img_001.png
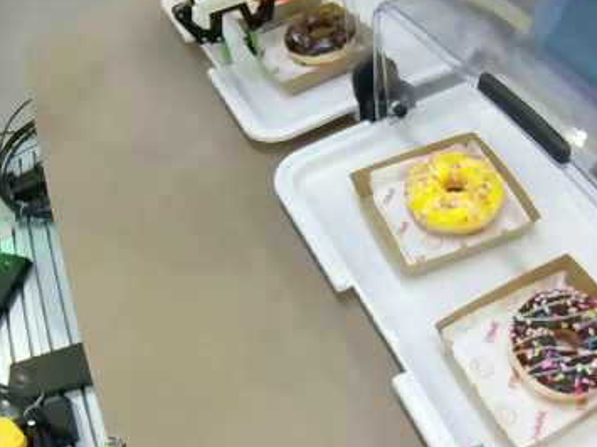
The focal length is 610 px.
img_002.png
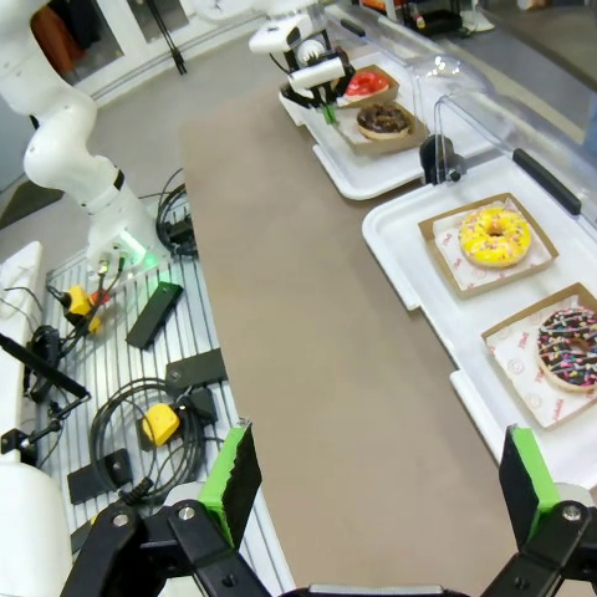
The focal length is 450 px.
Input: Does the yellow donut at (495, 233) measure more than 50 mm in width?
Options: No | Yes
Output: Yes
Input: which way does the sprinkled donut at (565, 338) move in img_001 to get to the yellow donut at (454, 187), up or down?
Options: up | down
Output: up
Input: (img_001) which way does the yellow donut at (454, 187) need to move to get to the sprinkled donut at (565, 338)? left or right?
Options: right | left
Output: right
